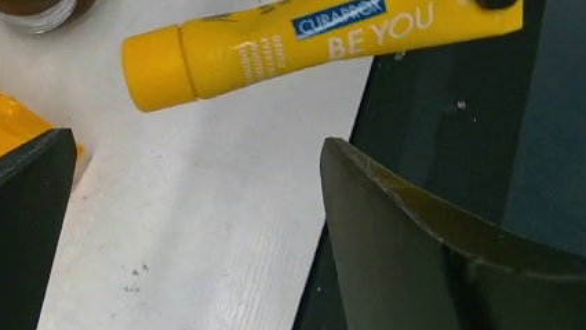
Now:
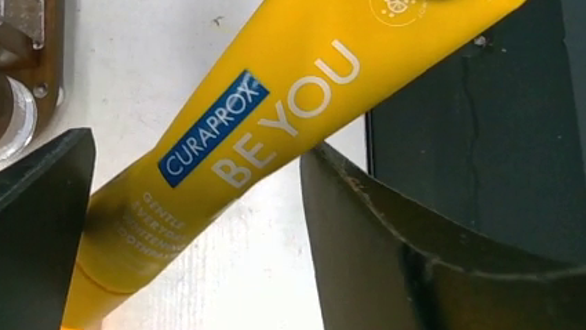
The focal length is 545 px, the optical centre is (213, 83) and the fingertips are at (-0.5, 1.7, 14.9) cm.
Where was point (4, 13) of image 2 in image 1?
out of view
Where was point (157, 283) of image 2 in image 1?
[124, 200]
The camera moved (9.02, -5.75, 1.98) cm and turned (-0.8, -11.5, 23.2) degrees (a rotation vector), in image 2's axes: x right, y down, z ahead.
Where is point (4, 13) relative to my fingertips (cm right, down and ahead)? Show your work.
Match in image 1: out of view, so can't triangulate
Depth ~ 34.8 cm
Right of the camera = (x - centre x) * depth / focal length = (4 - 213) * 34.8 / 545 = -13.3 cm
Down from the camera = (y - centre y) * depth / focal length = (13 - 83) * 34.8 / 545 = -4.5 cm
Offset = (right, down, depth) - fingertips = (-13.3, -4.5, 34.8) - (-0.5, 1.7, 14.9) = (-12.8, -6.2, 19.9) cm
Between the fingers? no
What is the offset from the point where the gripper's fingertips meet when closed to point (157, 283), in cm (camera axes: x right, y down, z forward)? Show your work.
Match in image 1: (124, 200)
Lens distortion: small
Corrected for the turn = (124, 200) rotated by (0.8, 11.5, -23.2) degrees = (283, 195)
Disparity in x = 283 - 157 = 126 px
Pixels from centre = 283 - 213 = 70 px
Depth = (focal length * move right - pixels from centre * move ahead) / disparity = (545 * 9.02 - 70 * 1.98) / 126 = (4915.9 - 138.6) / 126 = 4777.3 / 126 = 37.9 cm
Right of the camera = (x - centre x) * depth / focal length = (157 - 213) * 37.9 / 545 = -3.9 cm
Down from the camera = (y - centre y) * depth / focal length = (283 - 83) * 37.9 / 545 = 13.9 cm
Offset = (right, down, depth) - fingertips = (-3.9, 13.9, 37.9) - (-0.5, 1.7, 14.9) = (-3.4, 12.2, 23.0) cm
Between the fingers? no
